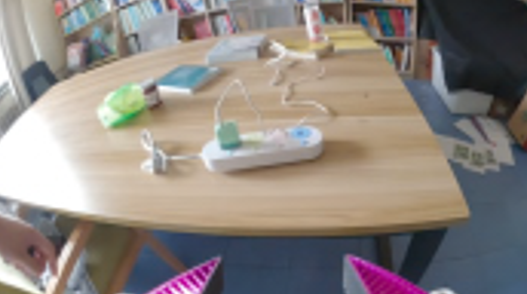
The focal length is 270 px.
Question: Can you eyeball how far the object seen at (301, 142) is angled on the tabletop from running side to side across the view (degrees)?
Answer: 3 deg

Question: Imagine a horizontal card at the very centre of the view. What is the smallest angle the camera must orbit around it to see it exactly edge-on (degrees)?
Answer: 38 deg

